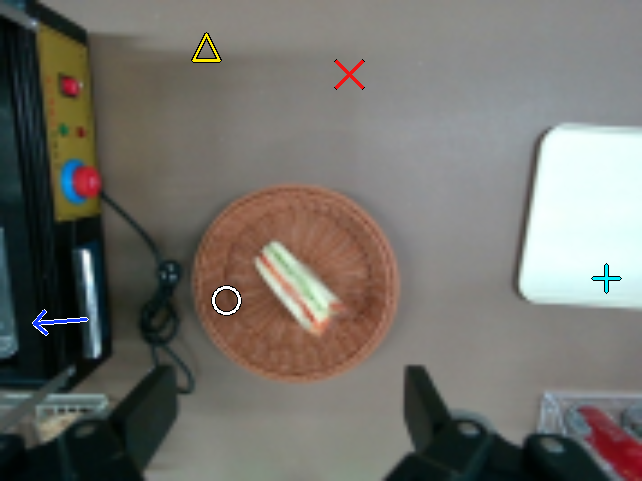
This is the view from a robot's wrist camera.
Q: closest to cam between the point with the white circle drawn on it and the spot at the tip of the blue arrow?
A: The spot at the tip of the blue arrow
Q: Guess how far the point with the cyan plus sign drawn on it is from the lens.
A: Around 23.4 in
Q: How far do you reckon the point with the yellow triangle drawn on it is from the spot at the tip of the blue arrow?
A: Around 16.8 in
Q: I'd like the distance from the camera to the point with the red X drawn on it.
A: Around 21.5 in
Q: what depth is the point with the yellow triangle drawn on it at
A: Around 21.4 in
